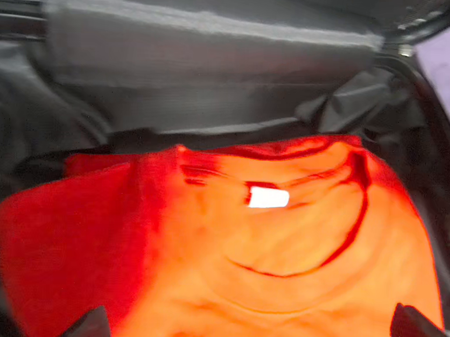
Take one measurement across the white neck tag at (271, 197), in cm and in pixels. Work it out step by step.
Real size: about 3.0 cm
Edges: (249, 197), (289, 197)
Size in the image = 289 - 249 = 40 px
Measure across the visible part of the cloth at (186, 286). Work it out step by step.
Real size: about 26.9 cm
Edges: (10, 299), (434, 270)
Size in the image = sqrt((434 - 10)^2 + (299 - 270)^2) = 425 px
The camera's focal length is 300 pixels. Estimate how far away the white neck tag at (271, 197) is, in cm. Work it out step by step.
Distance = focal length * real size / size in the image = 300 * 3.0 / 40 = 22.5 cm
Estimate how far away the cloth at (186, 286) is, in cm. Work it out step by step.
Distance = focal length * real size / size in the image = 300 * 26.9 / 425 = 19.0 cm
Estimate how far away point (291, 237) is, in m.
0.211
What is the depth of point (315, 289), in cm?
20.5
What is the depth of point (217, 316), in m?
0.169
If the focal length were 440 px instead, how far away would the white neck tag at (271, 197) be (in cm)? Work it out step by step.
Distance = focal length * real size / size in the image = 440 * 3.0 / 40 = 33.0 cm
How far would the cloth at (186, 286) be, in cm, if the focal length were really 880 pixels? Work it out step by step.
Distance = focal length * real size / size in the image = 880 * 26.9 / 425 = 55.7 cm
